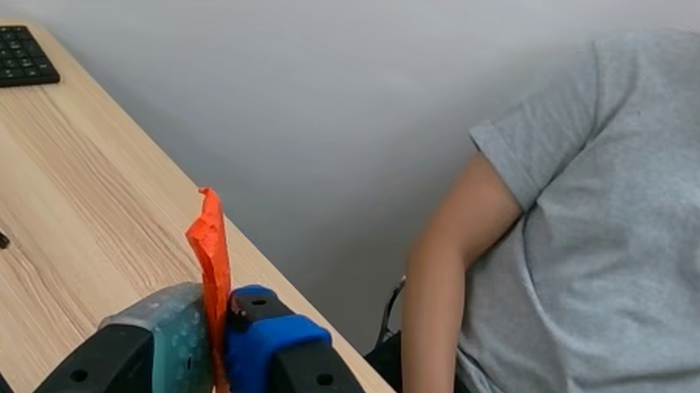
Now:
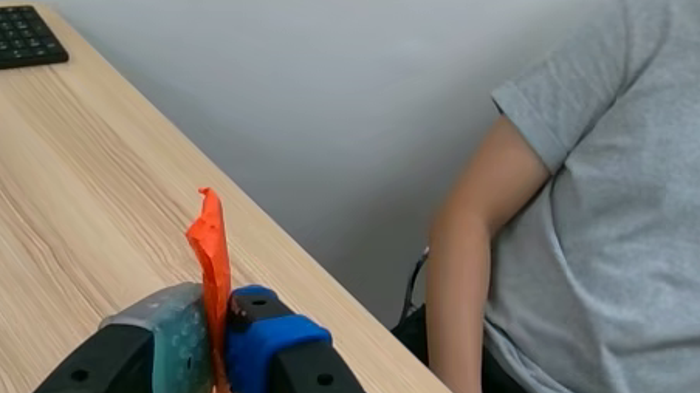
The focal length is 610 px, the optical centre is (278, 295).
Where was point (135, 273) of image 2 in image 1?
[119, 296]
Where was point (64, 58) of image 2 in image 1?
[55, 79]
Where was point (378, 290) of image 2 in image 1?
[354, 317]
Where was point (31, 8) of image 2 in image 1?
[25, 28]
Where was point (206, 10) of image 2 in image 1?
[197, 37]
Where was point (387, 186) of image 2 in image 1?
[367, 214]
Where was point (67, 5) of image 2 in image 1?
[60, 26]
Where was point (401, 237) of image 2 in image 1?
[379, 264]
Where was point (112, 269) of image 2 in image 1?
[97, 292]
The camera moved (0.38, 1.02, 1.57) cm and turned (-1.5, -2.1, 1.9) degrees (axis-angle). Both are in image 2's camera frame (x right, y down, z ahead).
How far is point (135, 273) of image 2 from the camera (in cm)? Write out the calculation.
Match in image 1: (119, 296)
Lens distortion: small
Corrected for the turn = (119, 296) rotated by (1.5, 2.1, -1.9) degrees = (142, 285)
Disparity in y = 285 - 273 = 12 px
Pixels from centre = 285 - 295 = -10 px
Depth = (focal length * move down - pixels from centre * move ahead) / disparity = (610 * 1.02 - (-10) * 1.57) / 12 = (622.2 - (-15.7)) / 12 = 637.9 / 12 = 53.2 cm
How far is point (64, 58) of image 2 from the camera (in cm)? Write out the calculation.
Match in image 1: (55, 79)
Lens distortion: small
Corrected for the turn = (55, 79) rotated by (1.5, 2.1, -1.9) degrees = (71, 71)
Disparity in y = 71 - 58 = 13 px
Pixels from centre = 71 - 295 = -224 px
Depth = (focal length * move down - pixels from centre * move ahead) / disparity = (610 * 1.02 - (-224) * 1.57) / 13 = (622.2 - (-351.68)) / 13 = 973.88 / 13 = 74.9 cm
